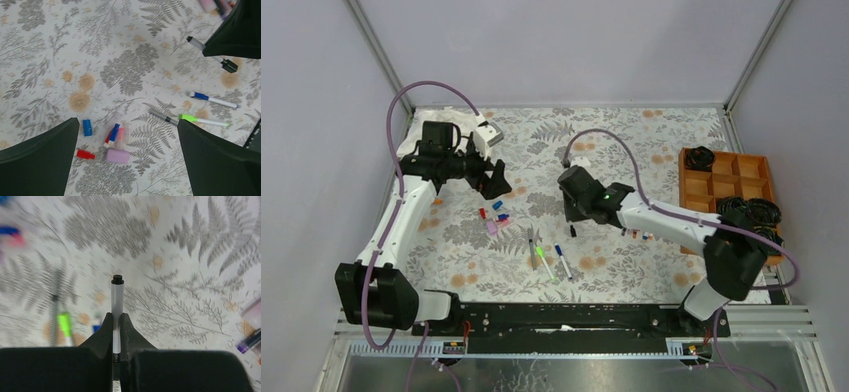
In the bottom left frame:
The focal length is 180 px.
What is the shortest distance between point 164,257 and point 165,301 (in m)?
0.06

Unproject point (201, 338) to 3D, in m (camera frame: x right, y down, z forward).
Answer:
(0.096, 0.060, 0.244)

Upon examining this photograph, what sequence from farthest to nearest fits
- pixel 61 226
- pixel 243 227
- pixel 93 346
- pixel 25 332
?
pixel 25 332, pixel 61 226, pixel 243 227, pixel 93 346

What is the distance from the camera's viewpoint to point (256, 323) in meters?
0.22

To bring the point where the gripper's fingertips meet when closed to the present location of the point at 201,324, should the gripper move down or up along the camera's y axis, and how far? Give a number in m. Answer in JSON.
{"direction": "down", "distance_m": 0.021}

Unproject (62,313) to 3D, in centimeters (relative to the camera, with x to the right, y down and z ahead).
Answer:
(-10.2, 3.0, 25.8)

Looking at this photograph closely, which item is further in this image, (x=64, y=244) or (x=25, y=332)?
(x=25, y=332)

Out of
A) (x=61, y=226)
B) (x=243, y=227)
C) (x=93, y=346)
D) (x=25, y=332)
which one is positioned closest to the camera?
(x=93, y=346)

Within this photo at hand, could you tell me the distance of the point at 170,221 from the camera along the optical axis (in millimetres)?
223

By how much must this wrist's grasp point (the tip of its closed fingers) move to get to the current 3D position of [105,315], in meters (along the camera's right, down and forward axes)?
(-0.027, 0.011, 0.106)

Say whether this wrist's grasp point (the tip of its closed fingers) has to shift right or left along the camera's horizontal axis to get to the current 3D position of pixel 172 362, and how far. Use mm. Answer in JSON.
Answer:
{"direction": "right", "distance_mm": 18}

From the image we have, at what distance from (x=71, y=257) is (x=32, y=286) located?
0.261 feet

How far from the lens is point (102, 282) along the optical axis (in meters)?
0.25

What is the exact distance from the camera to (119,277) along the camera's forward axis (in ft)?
0.42

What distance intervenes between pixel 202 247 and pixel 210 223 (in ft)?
0.10

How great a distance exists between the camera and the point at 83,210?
0.23 metres

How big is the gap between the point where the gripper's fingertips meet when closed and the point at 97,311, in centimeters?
11.3

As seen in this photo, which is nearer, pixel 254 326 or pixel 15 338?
pixel 254 326

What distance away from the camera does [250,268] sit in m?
0.22

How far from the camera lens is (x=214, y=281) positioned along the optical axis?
0.23 meters

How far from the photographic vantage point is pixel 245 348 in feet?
0.77

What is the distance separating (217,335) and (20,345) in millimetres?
304

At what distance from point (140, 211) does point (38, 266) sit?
0.17m

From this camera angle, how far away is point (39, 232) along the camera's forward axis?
0.803 ft

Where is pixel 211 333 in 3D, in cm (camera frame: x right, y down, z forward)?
(10.8, 5.3, 24.2)

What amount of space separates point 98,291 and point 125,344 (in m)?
0.17

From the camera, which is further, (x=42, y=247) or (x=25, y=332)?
(x=25, y=332)
